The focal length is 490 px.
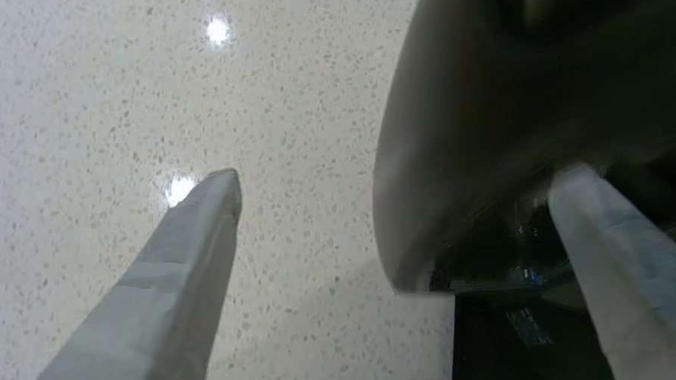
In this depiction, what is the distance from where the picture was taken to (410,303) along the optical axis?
0.883ft

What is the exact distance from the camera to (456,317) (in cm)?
26.2

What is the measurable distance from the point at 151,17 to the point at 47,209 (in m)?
0.15

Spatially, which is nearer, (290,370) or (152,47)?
(290,370)

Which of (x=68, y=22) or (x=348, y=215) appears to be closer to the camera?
(x=348, y=215)

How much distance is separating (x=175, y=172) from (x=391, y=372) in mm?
177

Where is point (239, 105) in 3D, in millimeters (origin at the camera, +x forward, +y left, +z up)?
(323, 65, 55)

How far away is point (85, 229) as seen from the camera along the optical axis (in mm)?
297

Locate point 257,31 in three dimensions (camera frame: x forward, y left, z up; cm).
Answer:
(34.6, 5.6, 11.1)

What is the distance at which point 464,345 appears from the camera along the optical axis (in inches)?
10.09

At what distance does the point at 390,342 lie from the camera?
0.860 ft

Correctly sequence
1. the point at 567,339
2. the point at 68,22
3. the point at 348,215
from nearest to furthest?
the point at 567,339 → the point at 348,215 → the point at 68,22

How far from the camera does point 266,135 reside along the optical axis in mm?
314

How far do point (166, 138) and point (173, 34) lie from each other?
0.08 metres

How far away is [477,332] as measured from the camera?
0.26 metres

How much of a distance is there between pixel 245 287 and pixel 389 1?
8.68 inches

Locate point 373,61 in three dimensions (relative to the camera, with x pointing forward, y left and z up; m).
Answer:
(0.331, -0.024, 0.087)

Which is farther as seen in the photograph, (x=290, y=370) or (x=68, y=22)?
(x=68, y=22)

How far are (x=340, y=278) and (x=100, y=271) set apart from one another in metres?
0.14

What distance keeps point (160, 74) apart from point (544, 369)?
299 mm

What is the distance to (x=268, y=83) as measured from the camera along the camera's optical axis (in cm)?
32.9

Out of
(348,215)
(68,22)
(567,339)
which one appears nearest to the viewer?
(567,339)

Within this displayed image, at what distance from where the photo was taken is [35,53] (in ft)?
1.14
